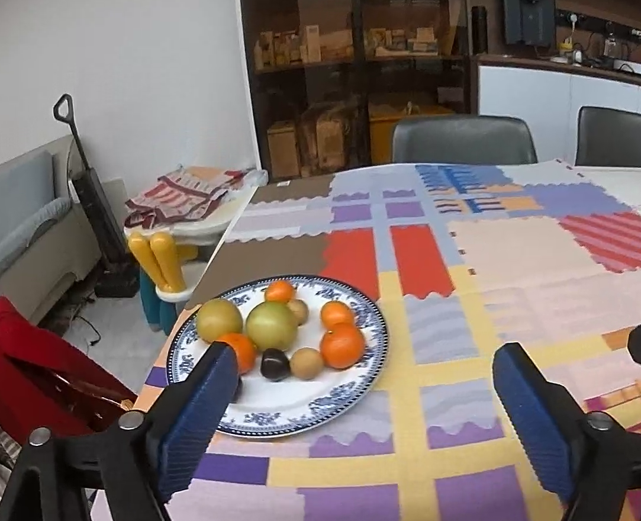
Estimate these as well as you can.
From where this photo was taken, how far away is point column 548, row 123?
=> 110.3 centimetres
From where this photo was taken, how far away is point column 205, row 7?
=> 132.9 centimetres
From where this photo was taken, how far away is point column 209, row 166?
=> 173.0 centimetres
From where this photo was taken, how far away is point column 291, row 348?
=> 34.5 centimetres
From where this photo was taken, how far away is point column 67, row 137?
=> 158.9 centimetres
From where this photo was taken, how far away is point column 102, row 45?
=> 140.4 centimetres
